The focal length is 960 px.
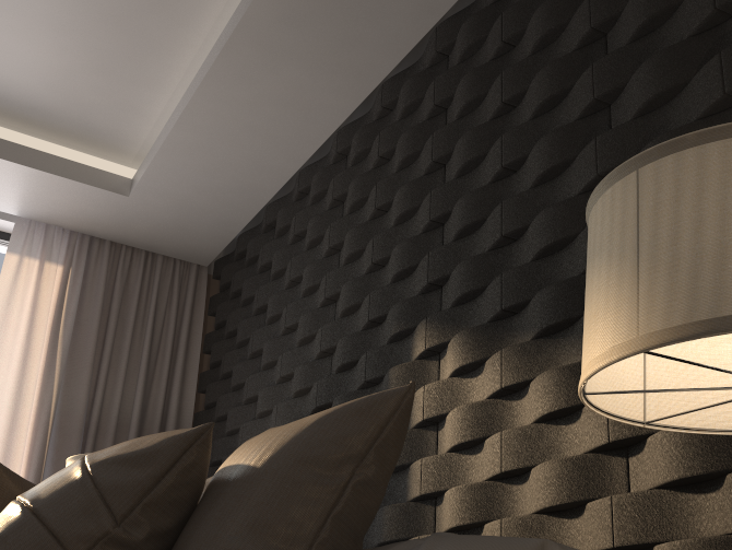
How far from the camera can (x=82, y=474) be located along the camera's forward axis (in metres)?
1.91

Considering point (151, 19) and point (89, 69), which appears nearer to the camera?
point (151, 19)

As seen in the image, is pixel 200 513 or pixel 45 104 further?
pixel 45 104

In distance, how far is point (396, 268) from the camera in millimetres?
2994

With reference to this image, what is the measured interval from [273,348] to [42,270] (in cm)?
141

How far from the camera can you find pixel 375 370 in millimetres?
3009

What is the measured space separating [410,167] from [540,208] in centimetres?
88

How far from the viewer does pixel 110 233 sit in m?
4.90

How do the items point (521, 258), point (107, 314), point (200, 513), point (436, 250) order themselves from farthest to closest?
1. point (107, 314)
2. point (436, 250)
3. point (521, 258)
4. point (200, 513)

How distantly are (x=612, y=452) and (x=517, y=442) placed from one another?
1.03ft

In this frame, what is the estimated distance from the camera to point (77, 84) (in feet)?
13.0

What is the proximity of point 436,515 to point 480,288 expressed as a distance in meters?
0.61

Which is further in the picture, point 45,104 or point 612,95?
point 45,104

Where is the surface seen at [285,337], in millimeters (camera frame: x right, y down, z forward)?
(-314, 247, 3937)

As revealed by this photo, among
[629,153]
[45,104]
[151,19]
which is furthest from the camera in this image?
[45,104]

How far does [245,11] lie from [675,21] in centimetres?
158

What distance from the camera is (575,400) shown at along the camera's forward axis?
203 cm

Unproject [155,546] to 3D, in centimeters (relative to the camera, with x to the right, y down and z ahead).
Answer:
(-39, 50, 188)

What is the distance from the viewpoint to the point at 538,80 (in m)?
2.42

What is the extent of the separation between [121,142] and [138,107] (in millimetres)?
339

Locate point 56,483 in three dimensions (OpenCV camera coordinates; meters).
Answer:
(-0.58, 0.39, 1.93)

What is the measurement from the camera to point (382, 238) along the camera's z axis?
10.4ft

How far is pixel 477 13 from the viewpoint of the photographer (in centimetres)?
284
